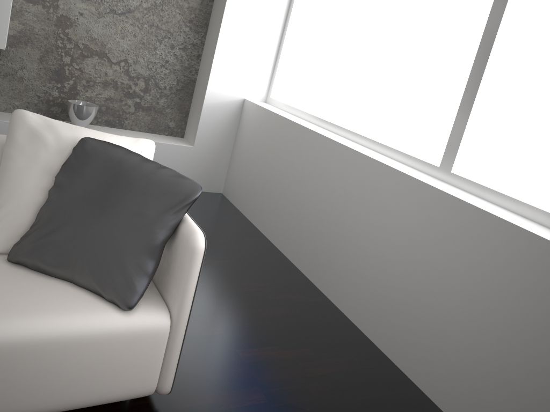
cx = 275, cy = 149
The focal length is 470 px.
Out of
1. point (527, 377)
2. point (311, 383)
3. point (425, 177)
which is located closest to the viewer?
point (527, 377)

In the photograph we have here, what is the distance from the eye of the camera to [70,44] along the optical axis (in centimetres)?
358

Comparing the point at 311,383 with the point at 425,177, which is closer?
the point at 311,383

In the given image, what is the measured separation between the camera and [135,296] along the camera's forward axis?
4.88ft

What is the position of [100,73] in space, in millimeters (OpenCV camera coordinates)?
(-1380, -597, 3732)

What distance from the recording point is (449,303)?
205cm

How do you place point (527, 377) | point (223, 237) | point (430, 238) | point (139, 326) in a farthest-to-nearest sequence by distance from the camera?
point (223, 237)
point (430, 238)
point (527, 377)
point (139, 326)

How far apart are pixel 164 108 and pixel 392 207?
235 centimetres

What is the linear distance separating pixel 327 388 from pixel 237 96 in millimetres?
2567

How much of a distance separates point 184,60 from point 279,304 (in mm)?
2306

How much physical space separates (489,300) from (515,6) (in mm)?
1374

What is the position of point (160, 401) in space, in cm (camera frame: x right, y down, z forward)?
(-40, 89, 167)

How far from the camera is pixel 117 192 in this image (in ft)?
5.35

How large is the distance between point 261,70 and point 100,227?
8.83ft

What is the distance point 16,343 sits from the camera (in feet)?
4.25

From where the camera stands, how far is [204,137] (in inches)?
157

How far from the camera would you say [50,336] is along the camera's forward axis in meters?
1.34

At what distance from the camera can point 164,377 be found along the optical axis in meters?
1.59

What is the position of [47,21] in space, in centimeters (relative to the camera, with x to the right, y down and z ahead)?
(-167, -94, 347)

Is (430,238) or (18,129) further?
(430,238)

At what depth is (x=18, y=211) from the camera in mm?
1670

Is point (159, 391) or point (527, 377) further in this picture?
point (527, 377)

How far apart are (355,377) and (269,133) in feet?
6.37
